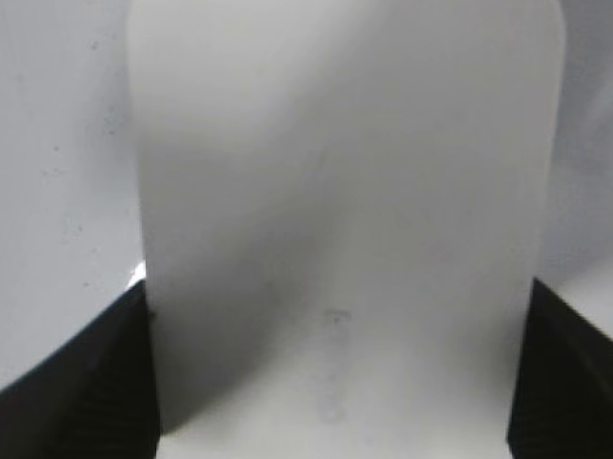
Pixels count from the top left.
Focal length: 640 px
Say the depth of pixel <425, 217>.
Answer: It's 10 cm away.
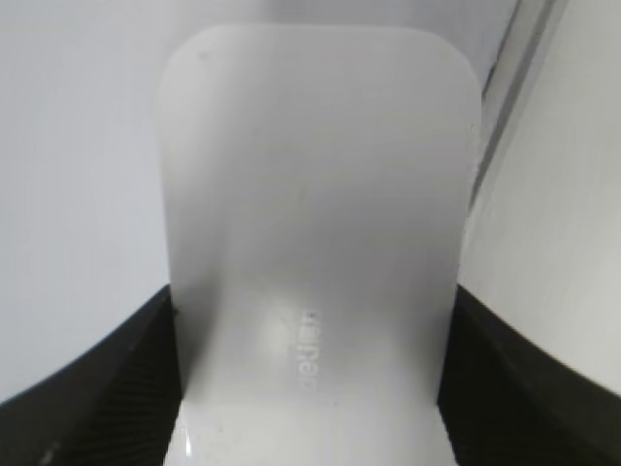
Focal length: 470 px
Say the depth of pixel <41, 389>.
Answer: It's 7 cm away.
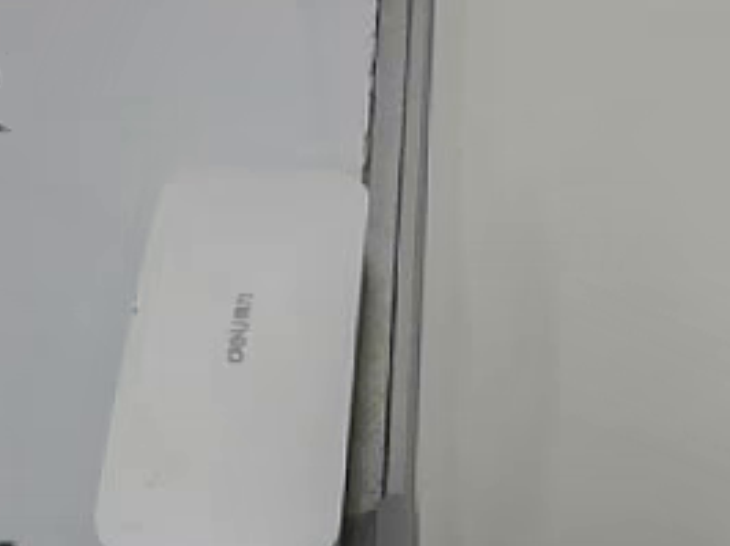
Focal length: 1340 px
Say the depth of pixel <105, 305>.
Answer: It's 42 cm away.
